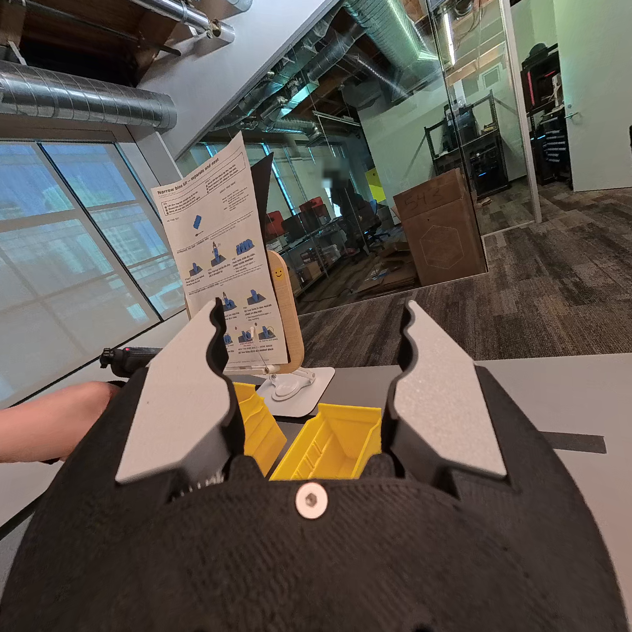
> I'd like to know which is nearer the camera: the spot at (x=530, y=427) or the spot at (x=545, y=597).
The spot at (x=545, y=597)
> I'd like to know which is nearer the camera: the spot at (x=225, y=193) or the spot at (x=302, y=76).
The spot at (x=225, y=193)
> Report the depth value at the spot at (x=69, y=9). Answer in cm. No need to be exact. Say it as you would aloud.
Two hundred twenty-four centimetres
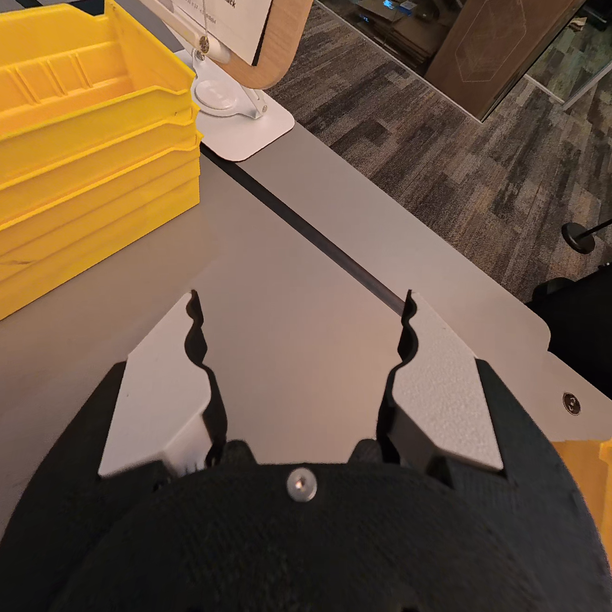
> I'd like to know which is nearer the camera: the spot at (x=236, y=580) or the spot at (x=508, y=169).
The spot at (x=236, y=580)
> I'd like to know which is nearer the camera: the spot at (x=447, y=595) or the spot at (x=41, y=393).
The spot at (x=447, y=595)
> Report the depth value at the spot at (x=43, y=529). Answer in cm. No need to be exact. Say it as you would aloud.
Five centimetres
